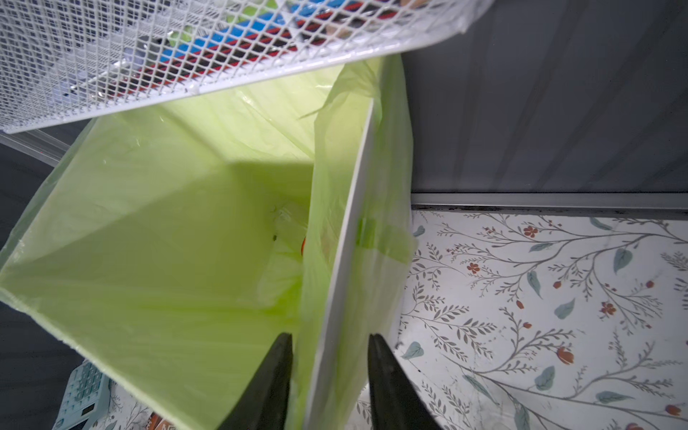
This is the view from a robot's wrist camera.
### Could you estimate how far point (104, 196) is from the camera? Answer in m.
0.236 meters.

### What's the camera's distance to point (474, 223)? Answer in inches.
14.8 inches.

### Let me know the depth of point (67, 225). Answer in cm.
20.0 centimeters.

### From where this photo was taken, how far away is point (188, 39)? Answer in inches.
5.2 inches.

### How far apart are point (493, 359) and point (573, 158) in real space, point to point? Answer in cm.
25.9 centimeters.

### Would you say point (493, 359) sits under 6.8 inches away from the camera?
No.

